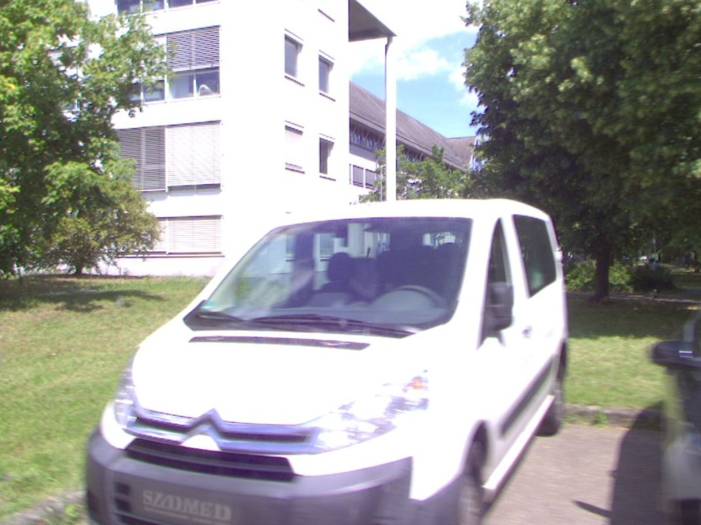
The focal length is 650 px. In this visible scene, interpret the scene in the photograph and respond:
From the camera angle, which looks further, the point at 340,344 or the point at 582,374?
the point at 582,374

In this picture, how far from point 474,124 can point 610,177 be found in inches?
253

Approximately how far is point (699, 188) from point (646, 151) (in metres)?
0.98

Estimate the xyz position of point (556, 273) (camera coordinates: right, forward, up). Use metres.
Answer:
(1.80, 5.77, -0.09)

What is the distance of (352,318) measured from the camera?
3341 millimetres

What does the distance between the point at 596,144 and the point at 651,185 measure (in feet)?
9.45

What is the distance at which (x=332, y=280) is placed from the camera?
192 inches

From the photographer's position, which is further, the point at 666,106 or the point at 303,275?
the point at 666,106

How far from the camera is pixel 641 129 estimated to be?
428 inches

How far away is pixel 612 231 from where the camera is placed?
16.3 m

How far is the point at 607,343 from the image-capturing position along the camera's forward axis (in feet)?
36.4

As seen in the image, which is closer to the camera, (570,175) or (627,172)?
(627,172)

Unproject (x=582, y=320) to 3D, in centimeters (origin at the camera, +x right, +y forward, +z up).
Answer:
(527, 1501, -128)

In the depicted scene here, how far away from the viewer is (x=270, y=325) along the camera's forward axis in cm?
338

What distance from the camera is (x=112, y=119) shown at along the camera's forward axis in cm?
1060

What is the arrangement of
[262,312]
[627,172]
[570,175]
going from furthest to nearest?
[570,175] > [627,172] > [262,312]

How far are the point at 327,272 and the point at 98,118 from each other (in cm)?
683

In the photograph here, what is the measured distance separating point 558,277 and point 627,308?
13.7 meters

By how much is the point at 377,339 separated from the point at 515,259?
1600 millimetres

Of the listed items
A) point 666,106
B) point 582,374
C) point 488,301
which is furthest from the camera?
point 666,106

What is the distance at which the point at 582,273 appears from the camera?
26.6 meters

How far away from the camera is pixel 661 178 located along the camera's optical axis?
1082 cm

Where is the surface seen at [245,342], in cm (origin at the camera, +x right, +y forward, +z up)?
(-51, 312, -37)
